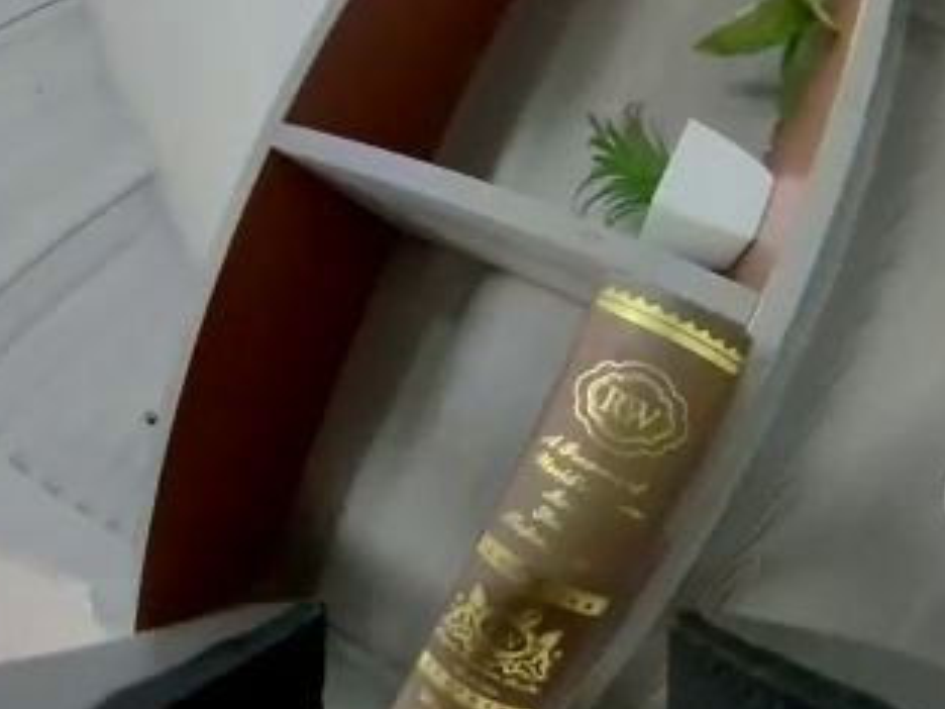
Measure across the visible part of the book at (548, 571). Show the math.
Actual size: about 4.7 cm
Edge pixels: (481, 537), (621, 609)
Size in the image = sqrt((621 - 481)^2 + (609 - 537)^2) = 157 px
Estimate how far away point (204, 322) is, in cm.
18.6
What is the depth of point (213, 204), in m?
1.290
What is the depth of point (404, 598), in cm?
31.0
